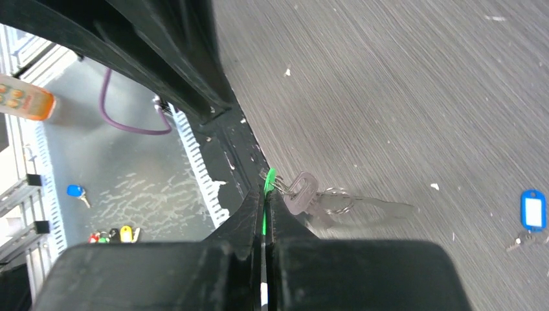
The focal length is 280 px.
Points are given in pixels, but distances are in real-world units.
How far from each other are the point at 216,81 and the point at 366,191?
0.301 m

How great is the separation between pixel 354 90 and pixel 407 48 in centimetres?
9.4

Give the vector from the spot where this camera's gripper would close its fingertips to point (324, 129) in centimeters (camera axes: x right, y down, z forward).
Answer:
(8.5, -6.3, 28.0)

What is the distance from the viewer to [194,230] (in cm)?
47.5

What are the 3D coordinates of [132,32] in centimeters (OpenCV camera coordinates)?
(-7.2, -6.6, 14.4)

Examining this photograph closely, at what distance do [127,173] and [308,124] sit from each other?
36.7 centimetres

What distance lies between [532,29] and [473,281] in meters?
0.328

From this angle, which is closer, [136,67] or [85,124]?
[136,67]

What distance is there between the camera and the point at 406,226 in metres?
0.368

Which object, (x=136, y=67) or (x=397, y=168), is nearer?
(x=136, y=67)

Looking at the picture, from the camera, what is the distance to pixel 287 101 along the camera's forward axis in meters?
0.459

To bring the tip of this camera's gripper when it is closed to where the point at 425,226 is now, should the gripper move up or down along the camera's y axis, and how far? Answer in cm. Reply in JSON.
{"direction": "down", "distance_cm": 6.9}

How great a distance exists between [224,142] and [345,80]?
0.222 m

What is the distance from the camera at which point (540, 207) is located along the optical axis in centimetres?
32.1

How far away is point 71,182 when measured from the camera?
600 mm

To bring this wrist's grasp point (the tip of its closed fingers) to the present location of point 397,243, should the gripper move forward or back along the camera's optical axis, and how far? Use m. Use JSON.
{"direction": "back", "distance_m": 0.115}

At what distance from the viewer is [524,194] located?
0.330m

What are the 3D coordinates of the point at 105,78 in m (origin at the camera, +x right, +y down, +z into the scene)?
(-0.370, -0.179, 0.619)

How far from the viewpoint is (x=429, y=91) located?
0.387 meters

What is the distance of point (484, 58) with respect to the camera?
37.0cm

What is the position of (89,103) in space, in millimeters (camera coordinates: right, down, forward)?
(-409, -124, 625)

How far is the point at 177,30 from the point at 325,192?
321mm

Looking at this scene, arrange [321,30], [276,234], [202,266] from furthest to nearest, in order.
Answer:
1. [321,30]
2. [276,234]
3. [202,266]

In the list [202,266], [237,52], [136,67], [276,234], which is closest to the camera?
[202,266]

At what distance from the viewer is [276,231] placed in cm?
8.6

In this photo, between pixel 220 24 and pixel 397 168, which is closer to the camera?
pixel 397 168

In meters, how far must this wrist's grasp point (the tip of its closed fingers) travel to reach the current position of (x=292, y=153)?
0.294
